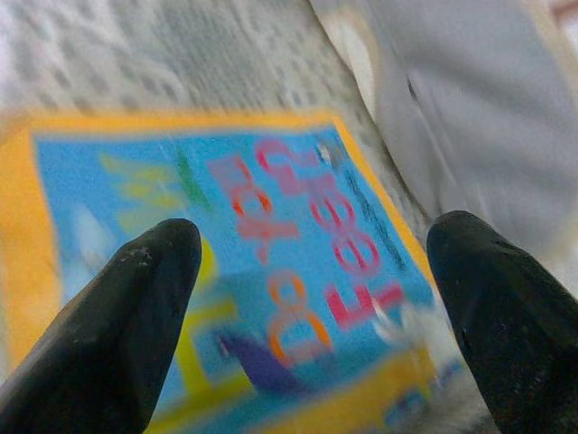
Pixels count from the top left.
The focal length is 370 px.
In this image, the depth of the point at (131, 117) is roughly 168 millimetres.
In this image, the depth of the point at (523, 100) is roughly 167 millimetres.
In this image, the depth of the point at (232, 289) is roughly 142 millimetres.
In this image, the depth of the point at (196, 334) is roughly 129 millimetres.
